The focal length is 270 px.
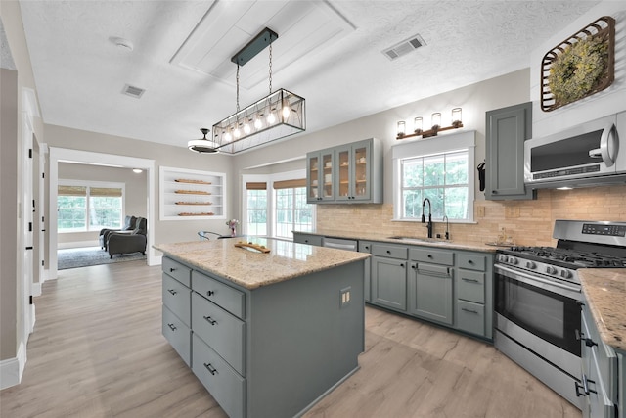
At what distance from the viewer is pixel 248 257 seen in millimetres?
2078

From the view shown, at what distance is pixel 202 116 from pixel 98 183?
772cm

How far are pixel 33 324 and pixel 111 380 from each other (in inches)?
71.3

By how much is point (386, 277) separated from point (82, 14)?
12.6 ft

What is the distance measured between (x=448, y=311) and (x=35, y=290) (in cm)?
562

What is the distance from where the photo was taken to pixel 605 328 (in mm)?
739

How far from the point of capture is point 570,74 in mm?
2213

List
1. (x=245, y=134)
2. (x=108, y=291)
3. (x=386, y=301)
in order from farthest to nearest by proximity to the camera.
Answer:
1. (x=108, y=291)
2. (x=386, y=301)
3. (x=245, y=134)

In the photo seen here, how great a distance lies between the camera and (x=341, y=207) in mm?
4770

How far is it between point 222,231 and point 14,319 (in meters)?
5.44

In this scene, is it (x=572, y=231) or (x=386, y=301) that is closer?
(x=572, y=231)

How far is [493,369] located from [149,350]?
301 cm

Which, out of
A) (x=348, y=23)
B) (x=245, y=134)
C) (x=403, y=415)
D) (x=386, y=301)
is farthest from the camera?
(x=386, y=301)

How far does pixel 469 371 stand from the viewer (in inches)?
86.0

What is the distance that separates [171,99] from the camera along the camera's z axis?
3.79 meters

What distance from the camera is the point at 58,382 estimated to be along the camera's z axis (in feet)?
6.73

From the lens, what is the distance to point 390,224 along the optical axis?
402 centimetres

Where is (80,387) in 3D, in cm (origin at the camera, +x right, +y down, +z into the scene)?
(-172, 132, 200)

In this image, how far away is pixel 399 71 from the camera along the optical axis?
302 cm

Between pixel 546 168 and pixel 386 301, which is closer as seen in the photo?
pixel 546 168

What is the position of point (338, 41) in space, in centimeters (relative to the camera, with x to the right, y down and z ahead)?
(24, -153, 246)

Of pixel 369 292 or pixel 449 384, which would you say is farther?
pixel 369 292

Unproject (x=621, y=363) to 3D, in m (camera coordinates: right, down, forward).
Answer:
(0.81, 0.41, 0.71)
